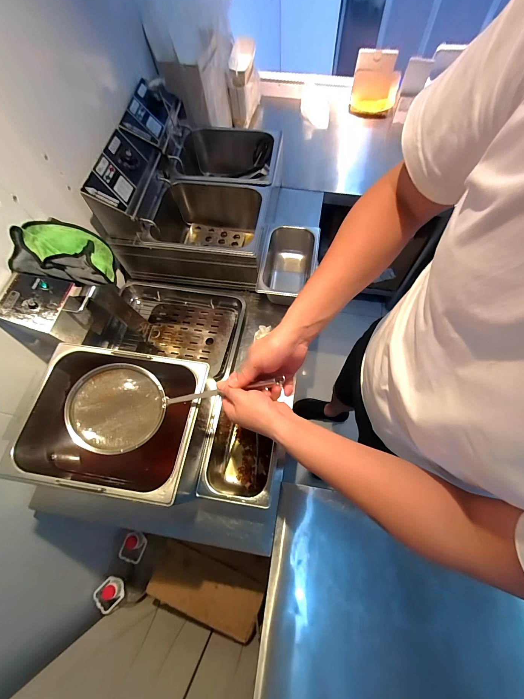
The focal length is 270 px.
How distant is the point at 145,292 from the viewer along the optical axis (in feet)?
2.906

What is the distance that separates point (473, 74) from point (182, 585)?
133.6cm

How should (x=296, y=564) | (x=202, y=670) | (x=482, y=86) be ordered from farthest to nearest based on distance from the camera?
(x=202, y=670)
(x=296, y=564)
(x=482, y=86)

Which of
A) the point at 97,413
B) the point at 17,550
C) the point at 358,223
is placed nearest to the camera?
the point at 358,223

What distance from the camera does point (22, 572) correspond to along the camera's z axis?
94.4 centimetres

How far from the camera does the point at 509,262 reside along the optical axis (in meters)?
0.201

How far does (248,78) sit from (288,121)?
0.221 metres

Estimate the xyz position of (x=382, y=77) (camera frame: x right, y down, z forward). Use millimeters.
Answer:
(491, -1079, 1166)

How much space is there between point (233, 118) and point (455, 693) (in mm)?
1868

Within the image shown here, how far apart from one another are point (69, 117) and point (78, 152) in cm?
10.4

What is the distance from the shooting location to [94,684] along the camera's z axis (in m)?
0.649

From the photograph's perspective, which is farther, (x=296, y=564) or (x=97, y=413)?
(x=296, y=564)

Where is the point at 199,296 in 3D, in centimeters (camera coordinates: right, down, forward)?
(-19.7, -16.2, 91.7)

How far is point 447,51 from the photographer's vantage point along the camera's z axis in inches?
40.75

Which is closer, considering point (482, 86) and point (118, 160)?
point (482, 86)

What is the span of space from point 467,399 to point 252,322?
658 mm

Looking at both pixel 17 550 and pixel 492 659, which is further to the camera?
pixel 17 550

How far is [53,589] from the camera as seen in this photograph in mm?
995

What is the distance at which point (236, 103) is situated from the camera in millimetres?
1138

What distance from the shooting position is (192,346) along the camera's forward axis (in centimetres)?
76.8

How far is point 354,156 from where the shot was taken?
124.9 cm

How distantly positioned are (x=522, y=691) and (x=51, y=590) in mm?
1432

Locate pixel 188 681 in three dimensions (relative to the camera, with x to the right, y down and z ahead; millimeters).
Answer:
(-200, 920, 694)
